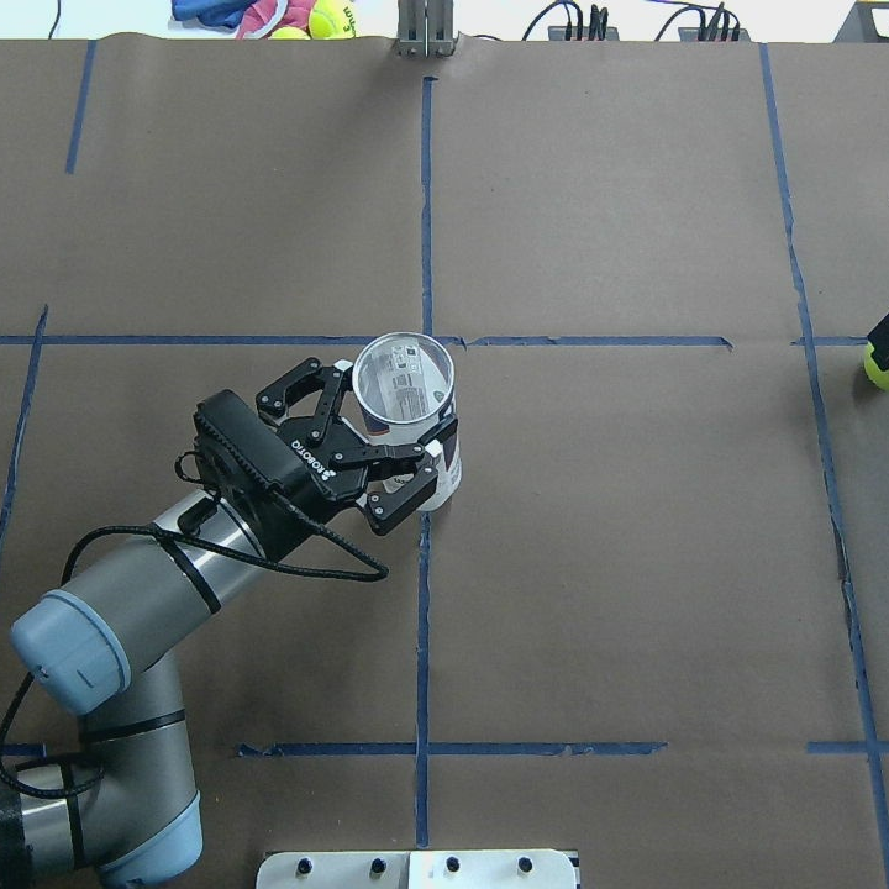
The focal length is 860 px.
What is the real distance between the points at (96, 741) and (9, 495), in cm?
32.6
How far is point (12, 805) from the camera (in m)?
0.569
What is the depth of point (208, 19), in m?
1.185
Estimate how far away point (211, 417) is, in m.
0.539
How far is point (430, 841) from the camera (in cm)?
73.0
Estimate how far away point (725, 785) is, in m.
0.746
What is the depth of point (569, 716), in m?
0.767
